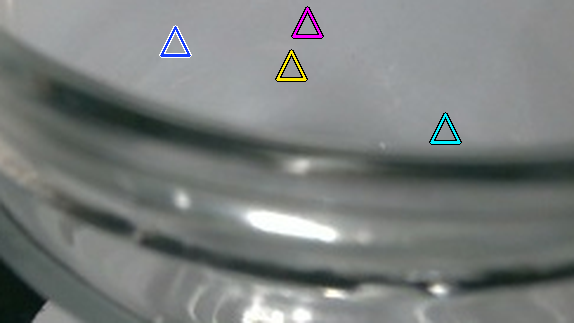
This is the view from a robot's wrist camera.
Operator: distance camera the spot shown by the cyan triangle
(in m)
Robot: 0.149 m
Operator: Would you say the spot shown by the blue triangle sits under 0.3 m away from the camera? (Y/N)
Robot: Y
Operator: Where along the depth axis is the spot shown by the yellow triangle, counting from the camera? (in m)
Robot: 0.164 m
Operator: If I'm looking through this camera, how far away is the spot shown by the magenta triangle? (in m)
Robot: 0.175 m
